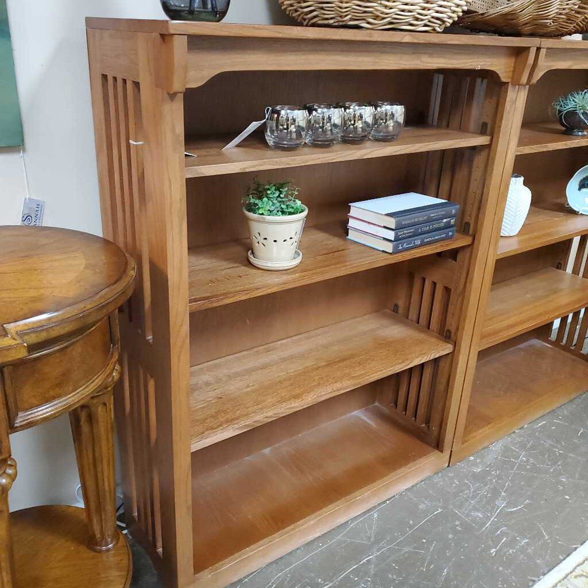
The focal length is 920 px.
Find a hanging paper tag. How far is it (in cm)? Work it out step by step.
Location: (247, 131)
Opposite edges: (222, 150), (271, 111)
Size in pixels = √((271 - 222)² + (150 - 111)²) = 63 px
Physical size ≈ 12.4 cm
Depth = focal length · physical size / size in pixels = 920 · 12.4 / 63 = 181.1 cm
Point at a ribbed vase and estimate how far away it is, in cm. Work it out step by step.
Location: (515, 207)
Opposite edges: (510, 236), (521, 175)
Size in pixels = √((521 - 510)² + (236 - 175)²) = 62 px
Physical size ≈ 16.3 cm
Depth = focal length · physical size / size in pixels = 920 · 16.3 / 62 = 241.9 cm
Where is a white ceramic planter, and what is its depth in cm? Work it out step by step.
Location: (275, 238)
Opposite edges: (249, 228), (297, 246)
Size in pixels = √((297 - 249)² + (246 - 228)²) = 51 px
Physical size ≈ 10.8 cm
Depth = focal length · physical size / size in pixels = 920 · 10.8 / 51 = 194.8 cm
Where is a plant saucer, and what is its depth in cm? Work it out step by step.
Location: (275, 263)
Opposite edges: (249, 262), (301, 260)
Size in pixels = √((301 - 249)² + (262 - 260)²) = 52 px
Physical size ≈ 11.1 cm
Depth = focal length · physical size / size in pixels = 920 · 11.1 / 52 = 196.4 cm
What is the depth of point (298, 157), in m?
1.796
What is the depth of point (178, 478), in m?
1.893
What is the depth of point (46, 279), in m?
1.567
